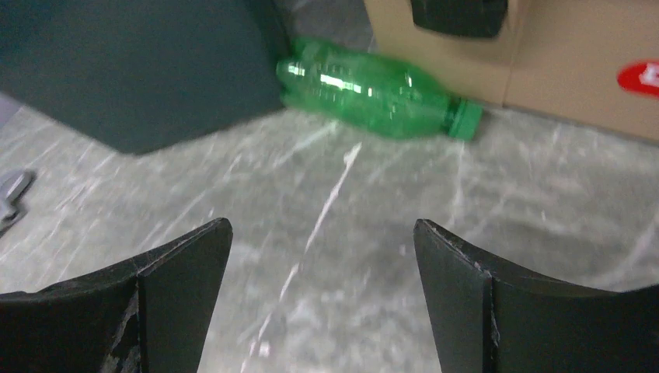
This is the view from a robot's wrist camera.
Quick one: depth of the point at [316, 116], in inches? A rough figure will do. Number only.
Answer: 13
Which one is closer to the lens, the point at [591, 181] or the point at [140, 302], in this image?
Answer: point at [140, 302]
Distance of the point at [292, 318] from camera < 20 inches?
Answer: Yes.
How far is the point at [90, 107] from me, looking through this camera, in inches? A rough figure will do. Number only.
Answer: 11
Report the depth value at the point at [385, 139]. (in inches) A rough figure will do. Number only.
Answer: 11
